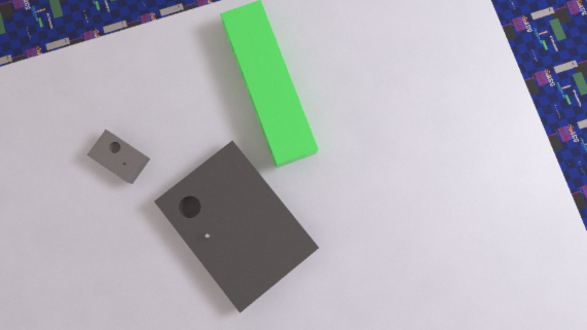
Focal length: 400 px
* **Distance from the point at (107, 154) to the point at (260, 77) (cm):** 22.9
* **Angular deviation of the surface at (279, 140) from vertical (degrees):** 90
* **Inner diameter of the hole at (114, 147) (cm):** 1.6
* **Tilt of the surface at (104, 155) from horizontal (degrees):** 1
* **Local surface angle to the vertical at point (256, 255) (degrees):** 90
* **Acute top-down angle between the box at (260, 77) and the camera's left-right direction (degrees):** 69
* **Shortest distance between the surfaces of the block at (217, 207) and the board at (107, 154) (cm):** 4.4
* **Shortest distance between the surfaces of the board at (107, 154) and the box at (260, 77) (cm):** 15.9
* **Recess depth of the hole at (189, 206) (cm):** 1.9
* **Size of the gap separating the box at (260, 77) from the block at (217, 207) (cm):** 2.4
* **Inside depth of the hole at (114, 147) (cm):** 0.9
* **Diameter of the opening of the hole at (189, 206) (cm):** 2.9
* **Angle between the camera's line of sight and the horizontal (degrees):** 80
